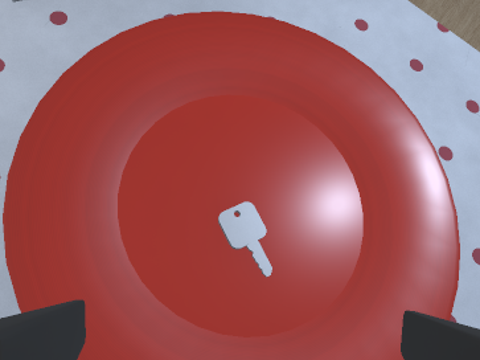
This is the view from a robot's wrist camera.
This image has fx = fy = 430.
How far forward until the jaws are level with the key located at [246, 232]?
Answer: 11.0 centimeters
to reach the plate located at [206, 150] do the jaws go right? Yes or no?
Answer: no
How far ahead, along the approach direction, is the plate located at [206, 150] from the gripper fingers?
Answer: 13.3 centimeters
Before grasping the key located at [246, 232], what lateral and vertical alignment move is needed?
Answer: right by 0.5 centimeters; up by 0.5 centimeters
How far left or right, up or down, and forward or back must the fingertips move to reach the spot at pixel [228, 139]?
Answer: left by 0.6 centimeters; up by 5.9 centimeters; forward by 14.0 centimeters
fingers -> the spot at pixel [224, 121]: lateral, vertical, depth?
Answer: left by 0.9 centimeters; up by 7.1 centimeters; forward by 14.6 centimeters
